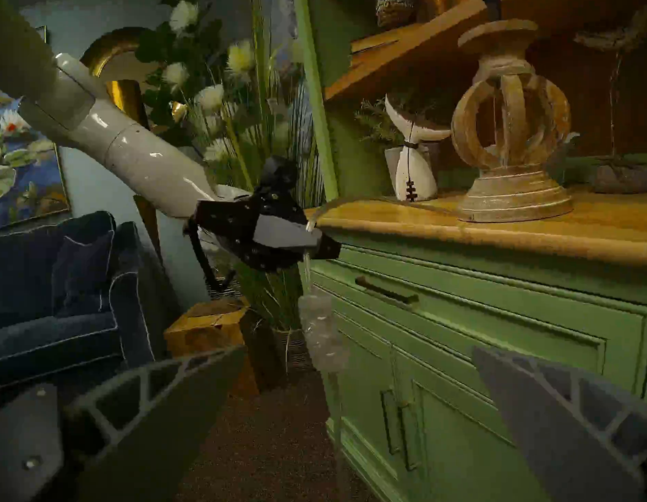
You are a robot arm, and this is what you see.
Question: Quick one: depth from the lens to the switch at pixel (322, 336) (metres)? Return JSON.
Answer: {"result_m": 0.246}

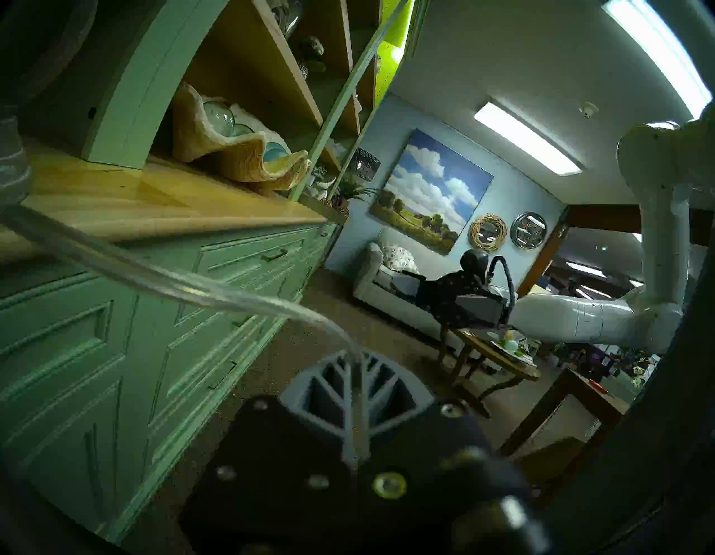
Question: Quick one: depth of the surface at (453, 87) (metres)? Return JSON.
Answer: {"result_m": 2.575}

